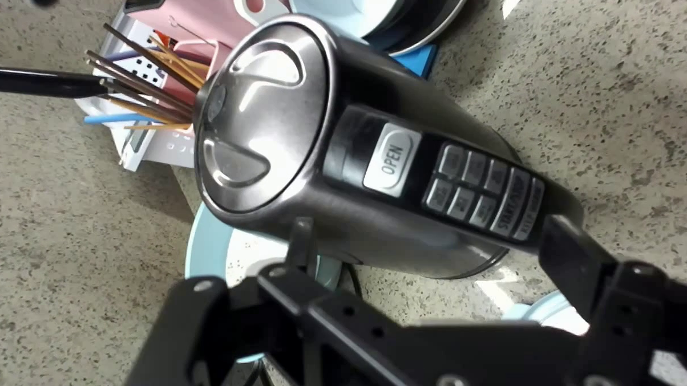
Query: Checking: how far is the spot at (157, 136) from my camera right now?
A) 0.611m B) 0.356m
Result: A
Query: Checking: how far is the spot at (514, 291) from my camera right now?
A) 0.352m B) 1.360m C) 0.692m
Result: A
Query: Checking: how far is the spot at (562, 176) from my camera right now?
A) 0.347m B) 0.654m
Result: A
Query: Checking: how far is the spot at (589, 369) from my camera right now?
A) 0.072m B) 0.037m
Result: A
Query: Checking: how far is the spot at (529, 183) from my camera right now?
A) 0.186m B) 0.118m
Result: A
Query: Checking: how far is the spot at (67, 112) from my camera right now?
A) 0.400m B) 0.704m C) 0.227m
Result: B
